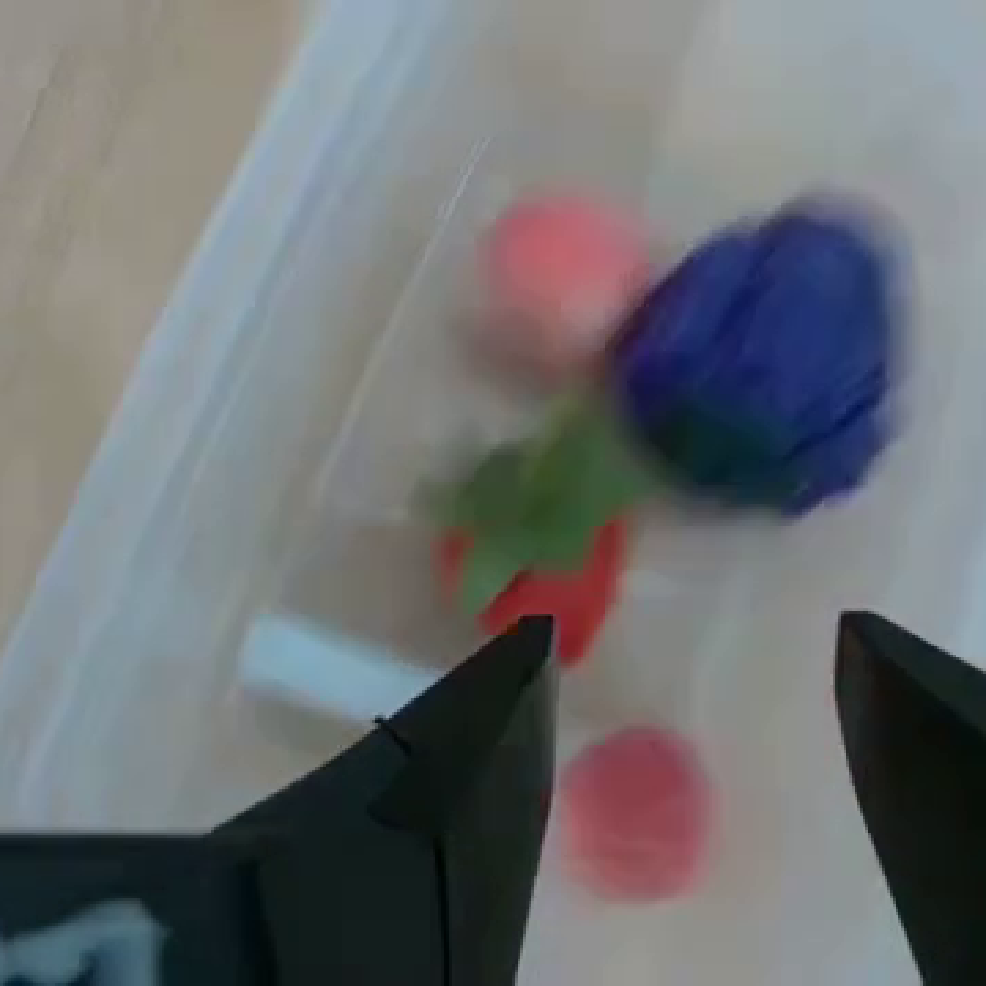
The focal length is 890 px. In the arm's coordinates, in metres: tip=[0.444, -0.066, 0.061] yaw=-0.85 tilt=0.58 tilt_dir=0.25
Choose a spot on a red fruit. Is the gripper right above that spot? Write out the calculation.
Red fruit: at (579, 606)
Where the gripper would land: (566, 646)
Gap right in the image ≈ -0.003 m
Gap up in the image ≈ 0.007 m
Image right, in the arm's axes = (cos(yaw), sin(yaw)) = (cos(-0.85), sin(-0.85)) = (0.660, -0.751)
Image up, in the arm's axes = (-sin(yaw), cos(yaw)) = (0.751, 0.660)
Move = gap right × image right + gap up × image up = -0.003 × (0.660, -0.751) + 0.007 × (0.751, 0.660) = (0.003, 0.007) m
New position = tip + move = (0.444, -0.066) + (0.003, 0.007) = (0.447, -0.059) m
Length of the move = √(0.003² + 0.007²) = 0.008 m
Lined up (within 0.02 m)? 0.008 < 0.02, so yes
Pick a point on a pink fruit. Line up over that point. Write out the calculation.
Pink fruit: at (634, 790)
Where the gripper would land: (566, 646)
Gap right in the image ≈ 0.008 m
Gap up in the image ≈ -0.024 m
Image right, in the arm's axes = (cos(yaw), sin(yaw)) = (cos(-0.85), sin(-0.85)) = (0.660, -0.751)
Image up, in the arm's axes = (-sin(yaw), cos(yaw)) = (0.751, 0.660)
Move = gap right × image right + gap up × image up = 0.008 × (0.660, -0.751) + (-0.024) × (0.751, 0.660) = (-0.013, -0.022) m
New position = tip + move = (0.444, -0.066) + (-0.013, -0.022) = (0.431, -0.088) m
Length of the move = √((-0.013)² + (-0.022)²) = 0.026 m
Already lined up (within 0.02 m)? 0.026 ≥ 0.02, so no
